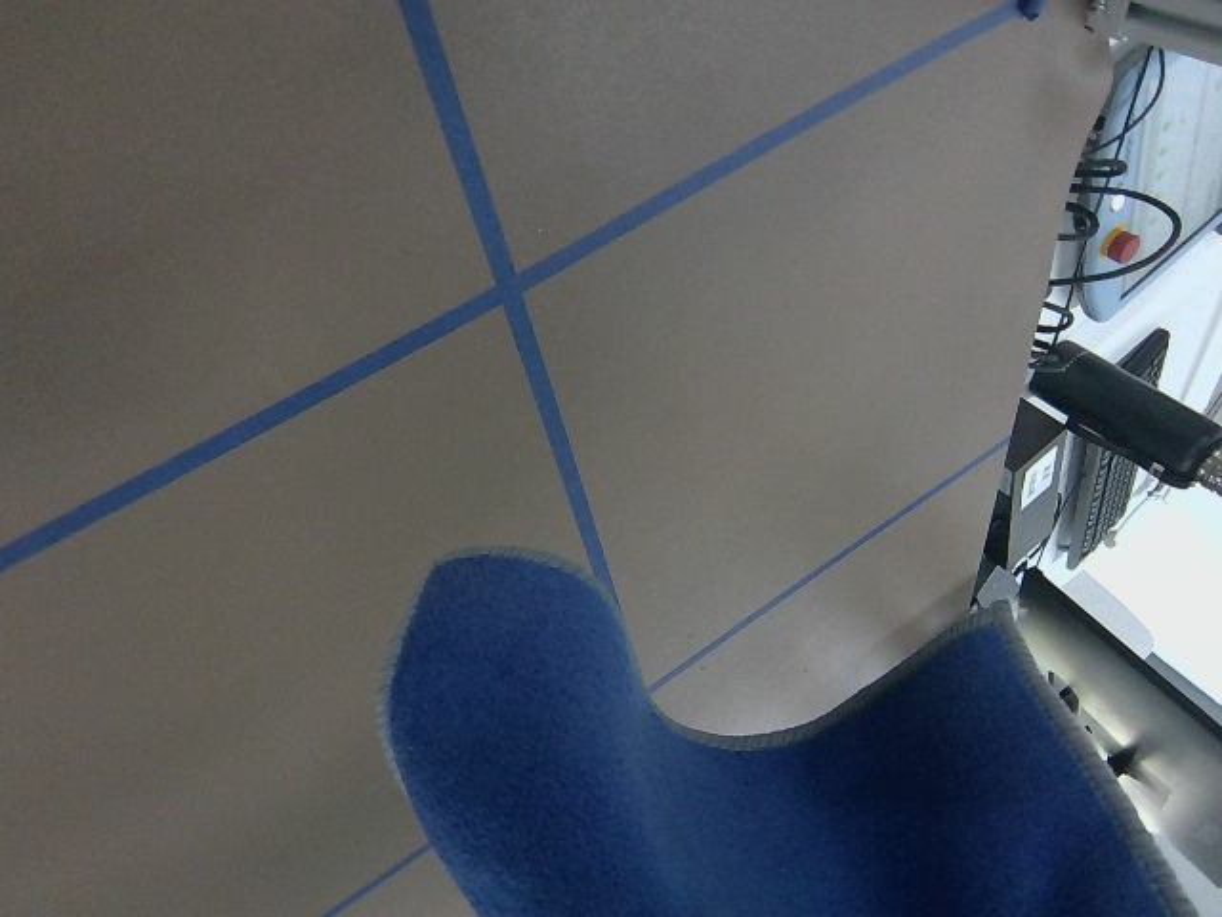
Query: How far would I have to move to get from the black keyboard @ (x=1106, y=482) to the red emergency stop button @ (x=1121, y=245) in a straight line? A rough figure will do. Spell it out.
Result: Five hundred fifty millimetres
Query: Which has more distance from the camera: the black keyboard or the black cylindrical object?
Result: The black keyboard
